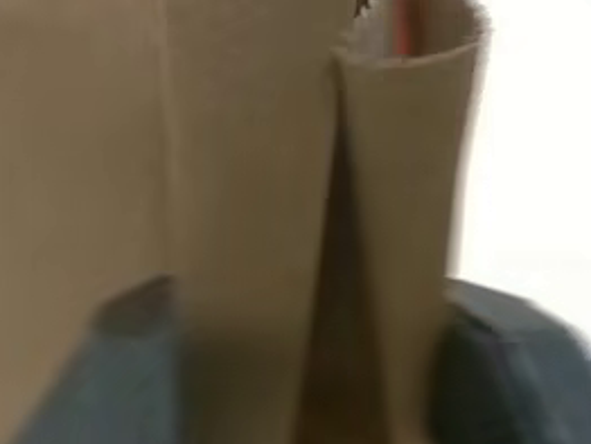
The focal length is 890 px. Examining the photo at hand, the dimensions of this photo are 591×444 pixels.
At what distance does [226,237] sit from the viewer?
0.080 metres

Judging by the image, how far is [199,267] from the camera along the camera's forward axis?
0.266ft

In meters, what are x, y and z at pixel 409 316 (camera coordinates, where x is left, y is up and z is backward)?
(-0.010, -0.009, -0.083)

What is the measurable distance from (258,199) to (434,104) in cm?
1.7

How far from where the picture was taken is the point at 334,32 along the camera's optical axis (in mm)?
74

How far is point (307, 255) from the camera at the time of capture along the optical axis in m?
0.082

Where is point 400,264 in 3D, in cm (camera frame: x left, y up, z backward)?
(-0.9, -0.4, -8.2)

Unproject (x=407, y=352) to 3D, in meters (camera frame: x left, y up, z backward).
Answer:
(-0.010, -0.012, -0.084)

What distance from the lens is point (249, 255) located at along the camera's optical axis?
0.081 m

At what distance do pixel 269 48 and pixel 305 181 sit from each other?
0.040 feet

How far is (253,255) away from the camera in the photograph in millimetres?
81

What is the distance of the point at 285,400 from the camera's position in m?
0.088

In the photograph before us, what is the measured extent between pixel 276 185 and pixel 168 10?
18 millimetres

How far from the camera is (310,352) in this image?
91mm

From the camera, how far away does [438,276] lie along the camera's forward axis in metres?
0.083
